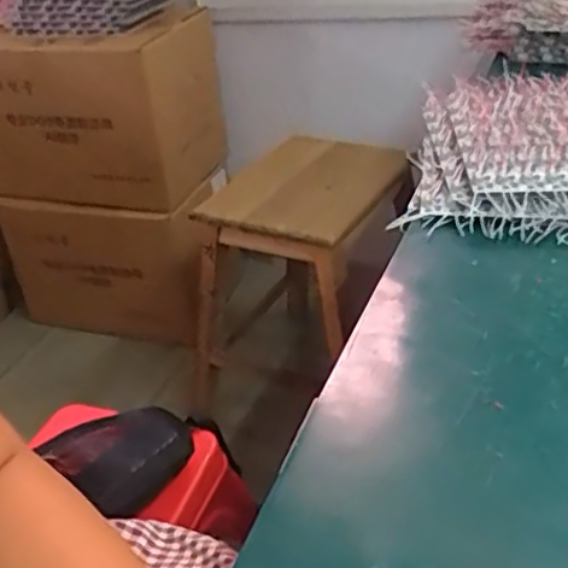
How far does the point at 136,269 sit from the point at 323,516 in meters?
1.209

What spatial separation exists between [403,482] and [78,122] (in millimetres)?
1203

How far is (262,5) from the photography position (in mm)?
1512

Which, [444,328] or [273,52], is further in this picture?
[273,52]

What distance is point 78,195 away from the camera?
1525 mm

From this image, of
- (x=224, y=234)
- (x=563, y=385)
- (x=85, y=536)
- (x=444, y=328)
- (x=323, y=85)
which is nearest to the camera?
(x=85, y=536)

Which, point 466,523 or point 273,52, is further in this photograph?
point 273,52

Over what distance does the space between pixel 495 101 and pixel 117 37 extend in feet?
2.755

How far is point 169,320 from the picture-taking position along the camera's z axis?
1.587m

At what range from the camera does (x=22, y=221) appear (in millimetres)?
1588

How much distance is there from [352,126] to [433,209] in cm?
120.2

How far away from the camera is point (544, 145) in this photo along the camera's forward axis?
2.328ft

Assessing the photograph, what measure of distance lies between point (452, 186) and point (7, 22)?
116.7 cm

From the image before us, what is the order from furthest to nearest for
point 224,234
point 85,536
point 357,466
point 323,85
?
1. point 323,85
2. point 224,234
3. point 357,466
4. point 85,536

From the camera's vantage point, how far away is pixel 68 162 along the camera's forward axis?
4.895 ft

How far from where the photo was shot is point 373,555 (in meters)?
0.385

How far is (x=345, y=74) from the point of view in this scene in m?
1.732

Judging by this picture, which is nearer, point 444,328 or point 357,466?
point 357,466

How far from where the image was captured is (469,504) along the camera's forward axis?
0.410 meters

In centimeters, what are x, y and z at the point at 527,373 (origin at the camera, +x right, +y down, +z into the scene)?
(16.8, 6.2, 50.2)

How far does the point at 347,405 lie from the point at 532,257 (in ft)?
0.828

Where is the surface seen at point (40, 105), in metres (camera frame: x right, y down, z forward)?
(-0.497, -0.364, 1.451)

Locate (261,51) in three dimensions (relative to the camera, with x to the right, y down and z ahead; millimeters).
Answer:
(-60, -605, 1864)
